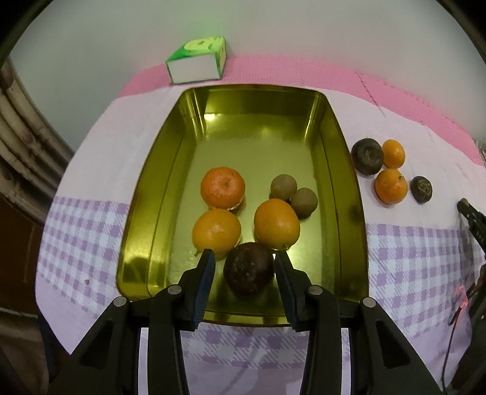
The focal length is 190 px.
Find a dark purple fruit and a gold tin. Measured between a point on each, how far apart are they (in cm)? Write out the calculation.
Dark purple fruit: at (248, 270), depth ≈ 12.1 cm
Gold tin: at (346, 170), depth ≈ 14.1 cm
Offset across the image ≈ 11.3 cm
Depth offset = 14.1 - 12.1 = 2.0 cm
Total distance = sqrt(offset across the image^2 + depth offset^2) = sqrt(11.3^2 + 2.0^2) = 11.5 cm
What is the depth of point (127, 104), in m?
0.276
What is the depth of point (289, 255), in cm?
15.2
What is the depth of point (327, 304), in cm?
6.4
